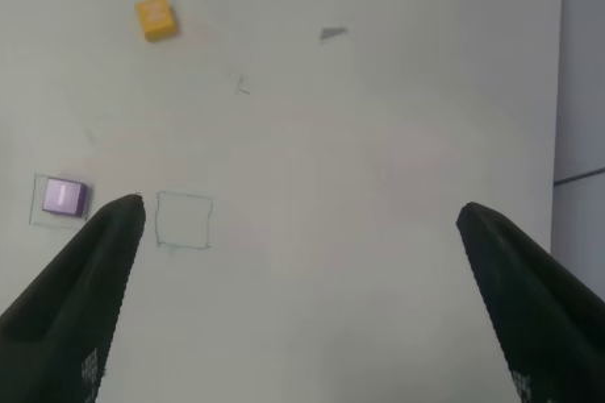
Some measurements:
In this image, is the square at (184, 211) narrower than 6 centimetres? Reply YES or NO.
YES.

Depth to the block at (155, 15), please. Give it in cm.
~38.6 centimetres.

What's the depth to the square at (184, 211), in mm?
~391 millimetres.

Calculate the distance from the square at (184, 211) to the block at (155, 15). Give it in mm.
~180 millimetres.

